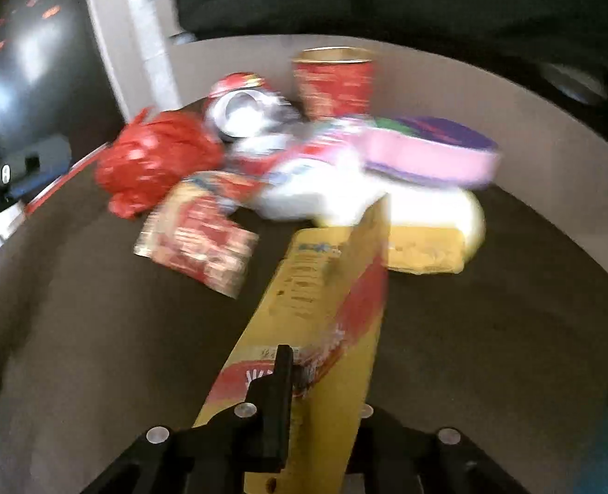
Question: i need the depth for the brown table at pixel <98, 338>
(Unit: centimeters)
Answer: 14.0

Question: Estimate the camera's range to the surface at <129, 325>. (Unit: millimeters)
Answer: 145

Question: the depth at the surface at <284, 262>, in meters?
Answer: 0.156

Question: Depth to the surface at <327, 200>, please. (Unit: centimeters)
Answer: 15.5

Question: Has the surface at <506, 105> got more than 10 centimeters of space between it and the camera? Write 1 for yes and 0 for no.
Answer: 1

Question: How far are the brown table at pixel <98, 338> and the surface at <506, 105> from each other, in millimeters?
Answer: 332

